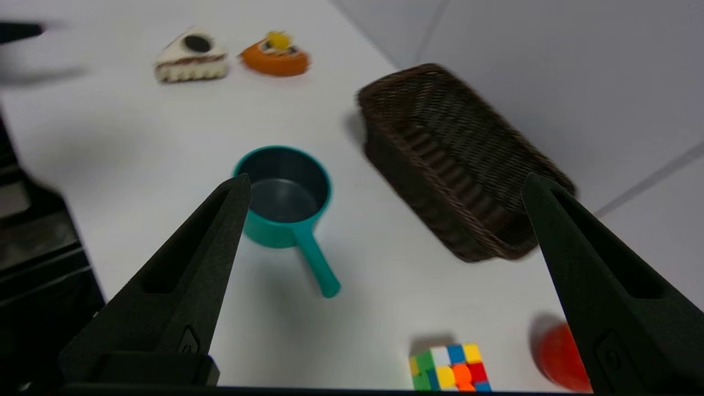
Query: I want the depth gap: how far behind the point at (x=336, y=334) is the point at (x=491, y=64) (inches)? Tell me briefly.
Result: Roughly 7.0in farther from the camera.
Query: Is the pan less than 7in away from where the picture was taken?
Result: no
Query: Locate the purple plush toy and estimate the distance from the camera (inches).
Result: I can't find the purple plush toy in this picture.
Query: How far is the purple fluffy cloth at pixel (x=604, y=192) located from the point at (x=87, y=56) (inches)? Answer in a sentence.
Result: I can't tell, because I don't see any purple fluffy cloth.
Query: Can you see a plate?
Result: no
